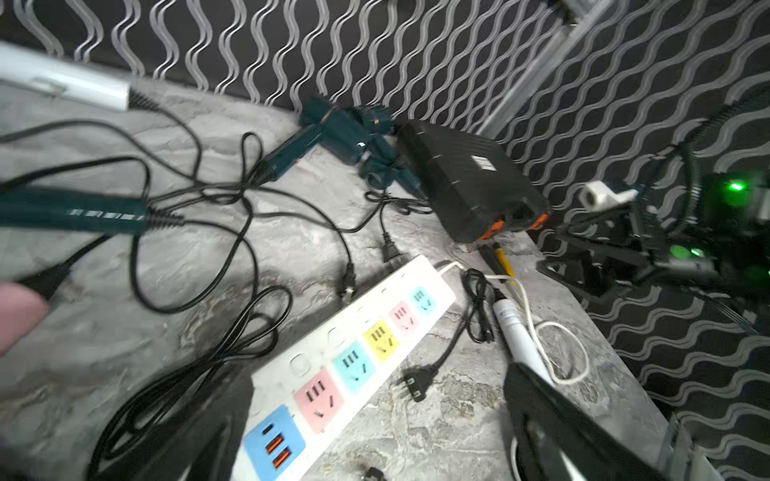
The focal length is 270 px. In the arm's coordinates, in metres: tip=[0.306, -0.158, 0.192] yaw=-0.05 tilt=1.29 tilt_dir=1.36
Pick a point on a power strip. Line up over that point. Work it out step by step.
Power strip: at (319, 381)
Where the gripper would land: (271, 445)
Offset right in the picture: about 0.028 m
Offset up in the picture: about 0.042 m
Picture right, in the arm's axes = (cos(yaw), sin(yaw)) = (cos(-0.05), sin(-0.05)) = (0.999, -0.050)
Picture up, in the arm's axes = (-sin(yaw), cos(yaw)) = (0.050, 0.999)
Move = offset right * picture right + offset up * picture up = 0.028 * (0.999, -0.050) + 0.042 * (0.050, 0.999) = (0.030, 0.041) m
New position = tip + move = (0.306, -0.158) + (0.030, 0.041) = (0.336, -0.117) m
Distance to move = sqrt(0.030^2 + 0.041^2) = 0.051 m
Lined up before moving (within 0.02 m)? 0.051 >= 0.02, so no
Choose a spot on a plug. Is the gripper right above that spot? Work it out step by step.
Plug: at (418, 378)
Where the gripper would land: (271, 445)
Offset right in the picture: about 0.145 m
Offset up in the picture: about 0.066 m
Picture right, in the arm's axes = (cos(yaw), sin(yaw)) = (cos(-0.05), sin(-0.05)) = (0.999, -0.050)
Picture up, in the arm's axes = (-sin(yaw), cos(yaw)) = (0.050, 0.999)
Move = offset right * picture right + offset up * picture up = 0.145 * (0.999, -0.050) + 0.066 * (0.050, 0.999) = (0.148, 0.059) m
New position = tip + move = (0.306, -0.158) + (0.148, 0.059) = (0.454, -0.099) m
Distance to move = sqrt(0.148^2 + 0.059^2) = 0.159 m
Lined up (within 0.02 m)? 0.159 >= 0.02, so no
